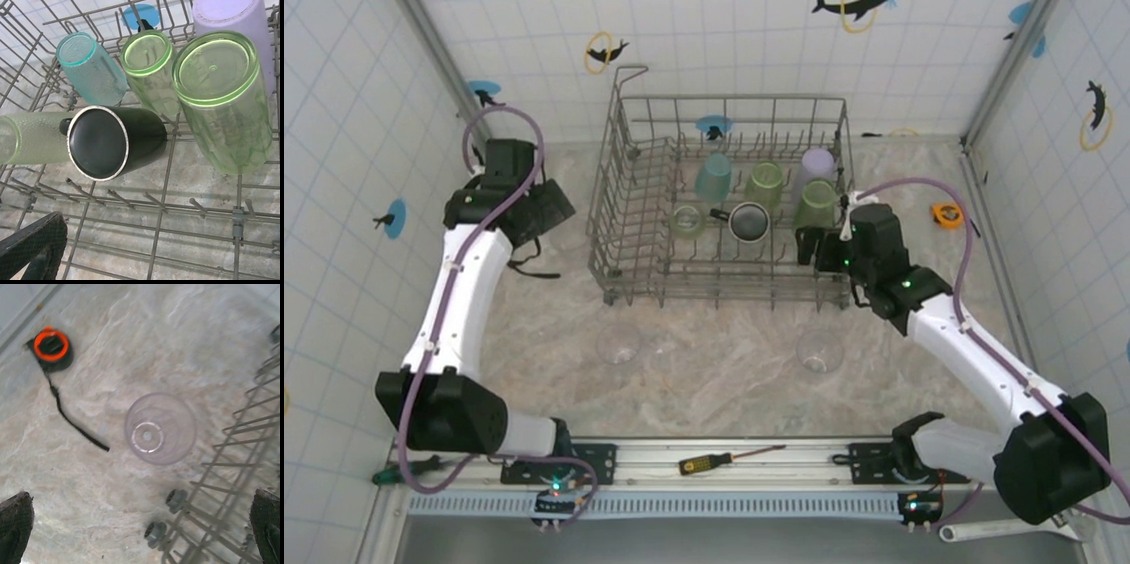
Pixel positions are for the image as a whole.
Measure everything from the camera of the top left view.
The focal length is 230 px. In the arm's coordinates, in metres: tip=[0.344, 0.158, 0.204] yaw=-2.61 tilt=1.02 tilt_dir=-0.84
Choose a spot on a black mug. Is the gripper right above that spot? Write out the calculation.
Black mug: at (113, 143)
Spot straight below the gripper: (231, 256)
Offset right in the image ≈ -0.091 m
Offset up in the image ≈ 0.096 m
Image right, in the arm's axes = (cos(yaw), sin(yaw)) = (cos(-2.61), sin(-2.61)) = (-0.862, -0.507)
Image up, in the arm's axes = (-sin(yaw), cos(yaw)) = (0.507, -0.862)
Move = offset right · image right + offset up · image up = -0.091 · (-0.862, -0.507) + 0.096 · (0.507, -0.862) = (0.127, -0.037) m
Target = tip + move = (0.344, 0.158) + (0.127, -0.037) = (0.471, 0.121) m
Distance to move = √(0.127² + (-0.037)²) = 0.132 m
Lined up (within 0.02 m)? 0.132 ≥ 0.02, so no
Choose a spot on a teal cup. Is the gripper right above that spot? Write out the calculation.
Teal cup: at (90, 67)
Spot straight below the gripper: (231, 256)
Offset right in the image ≈ -0.138 m
Offset up in the image ≈ 0.216 m
Image right, in the arm's axes = (cos(yaw), sin(yaw)) = (cos(-2.61), sin(-2.61)) = (-0.862, -0.507)
Image up, in the arm's axes = (-sin(yaw), cos(yaw)) = (0.507, -0.862)
Move = offset right · image right + offset up · image up = -0.138 · (-0.862, -0.507) + 0.216 · (0.507, -0.862) = (0.228, -0.116) m
Target = tip + move = (0.344, 0.158) + (0.228, -0.116) = (0.572, 0.042) m
Distance to move = √(0.228² + (-0.116)²) = 0.256 m
Lined up (within 0.02 m)? 0.256 ≥ 0.02, so no
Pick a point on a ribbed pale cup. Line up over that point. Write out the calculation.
Ribbed pale cup: at (23, 137)
Spot straight below the gripper: (231, 256)
Offset right in the image ≈ -0.203 m
Offset up in the image ≈ 0.116 m
Image right, in the arm's axes = (cos(yaw), sin(yaw)) = (cos(-2.61), sin(-2.61)) = (-0.862, -0.507)
Image up, in the arm's axes = (-sin(yaw), cos(yaw)) = (0.507, -0.862)
Move = offset right · image right + offset up · image up = -0.203 · (-0.862, -0.507) + 0.116 · (0.507, -0.862) = (0.234, 0.003) m
Target = tip + move = (0.344, 0.158) + (0.234, 0.003) = (0.578, 0.161) m
Distance to move = √(0.234² + 0.003²) = 0.234 m
Lined up to begin with (within 0.02 m)? 0.234 ≥ 0.02, so no
